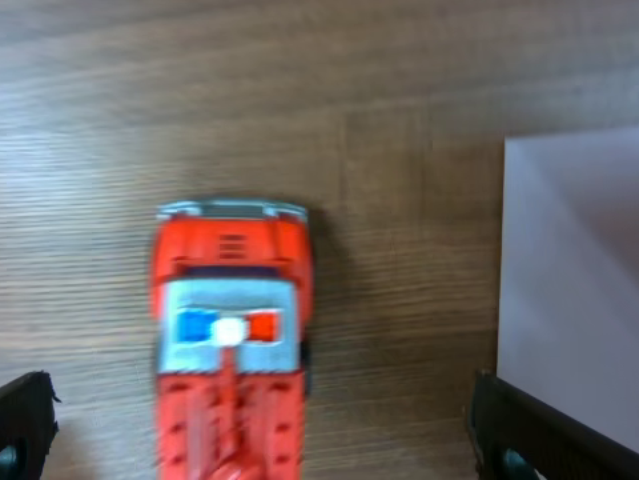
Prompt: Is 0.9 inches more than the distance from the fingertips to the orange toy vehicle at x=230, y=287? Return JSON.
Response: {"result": false}

